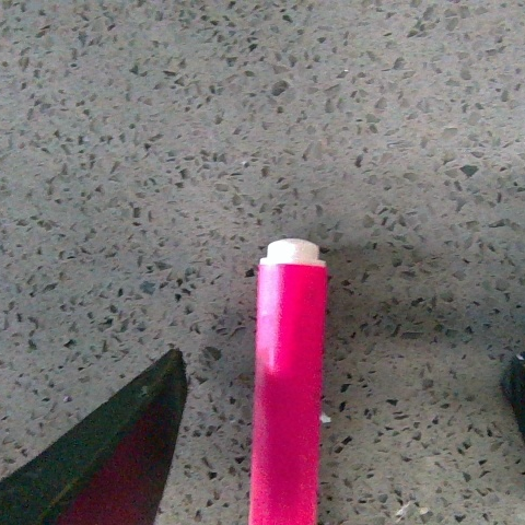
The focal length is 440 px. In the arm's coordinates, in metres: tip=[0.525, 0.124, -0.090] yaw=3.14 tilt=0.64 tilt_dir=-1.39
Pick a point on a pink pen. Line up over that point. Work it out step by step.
Pink pen: at (288, 382)
Where the gripper would land: (339, 362)
Offset right in the picture: about -0.010 m
Offset up in the picture: about -0.003 m
Picture right, in the arm's axes = (cos(yaw), sin(yaw)) = (cos(3.14), sin(3.14)) = (-1.000, 0.002)
Picture up, in the arm's axes = (-sin(yaw), cos(yaw)) = (-0.002, -1.000)
Move = offset right * picture right + offset up * picture up = -0.010 * (-1.000, 0.002) + (-0.003) * (-0.002, -1.000) = (0.010, 0.003) m
Target = tip + move = (0.525, 0.124) + (0.010, 0.003) = (0.535, 0.127) m
Length of the move = sqrt(0.010^2 + 0.003^2) = 0.010 m
Lined up before moving (within 0.02 m)? 0.010 < 0.02, so yes
